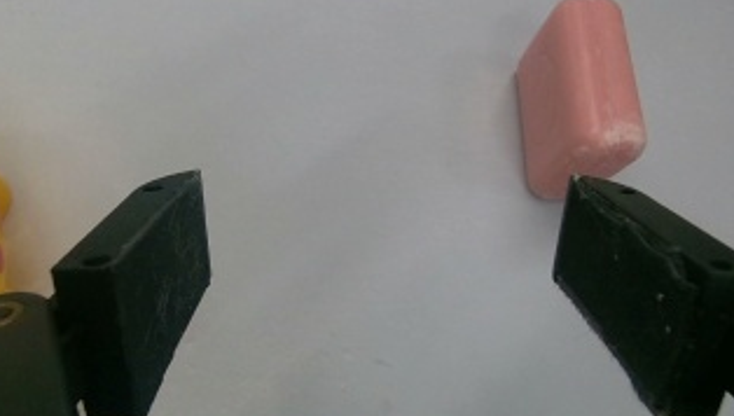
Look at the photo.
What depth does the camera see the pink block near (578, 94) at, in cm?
20.2
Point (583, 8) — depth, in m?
0.216
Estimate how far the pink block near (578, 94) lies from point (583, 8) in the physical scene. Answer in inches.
1.7
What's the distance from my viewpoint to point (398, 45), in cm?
26.3
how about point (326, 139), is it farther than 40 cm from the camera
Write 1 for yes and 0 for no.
0
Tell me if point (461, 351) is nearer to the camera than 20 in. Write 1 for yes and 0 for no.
1
